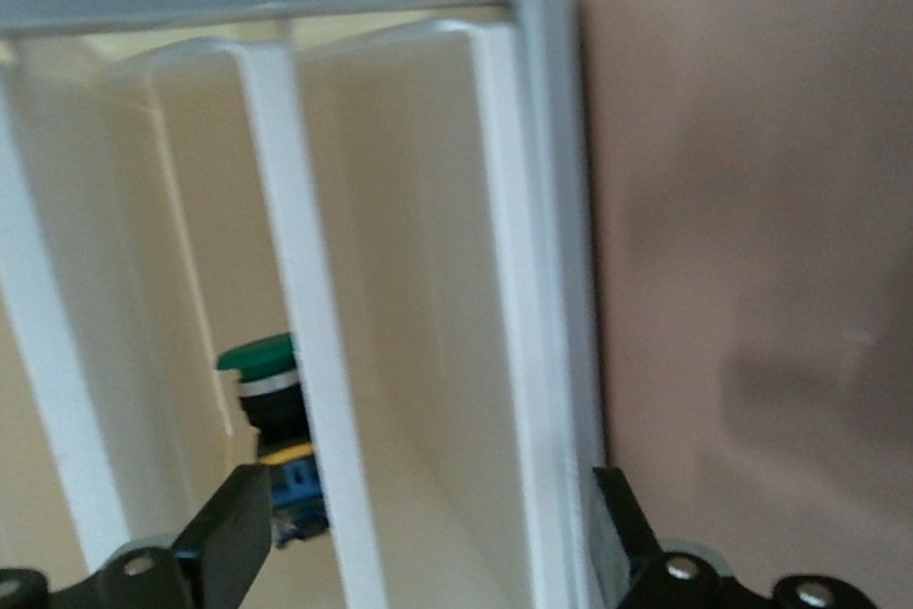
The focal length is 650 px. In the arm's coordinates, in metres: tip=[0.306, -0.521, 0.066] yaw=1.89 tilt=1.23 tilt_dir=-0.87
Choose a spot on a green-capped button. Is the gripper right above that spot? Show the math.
Green-capped button: at (261, 359)
Where the gripper would land: (668, 437)
Error right in the picture ≈ -0.127 m
Error up in the picture ≈ -0.023 m (as if seen from straight overhead; perspective puts the point's pixel above the landing spot)
Picture right, in the arm's axes = (cos(yaw), sin(yaw)) = (cos(1.89), sin(1.89)) = (-0.314, 0.949)
Picture up, in the arm's axes = (-sin(yaw), cos(yaw)) = (-0.949, -0.314)
Move = error right × picture right + error up × picture up = -0.127 × (-0.314, 0.949) + (-0.023) × (-0.949, -0.314) = (0.062, -0.113) m
Target = tip + move = (0.306, -0.521) + (0.062, -0.113) = (0.368, -0.634) m
Distance to move = √(0.062² + (-0.113)²) = 0.129 m
Lined up (within 0.02 m)? 0.129 ≥ 0.02, so no
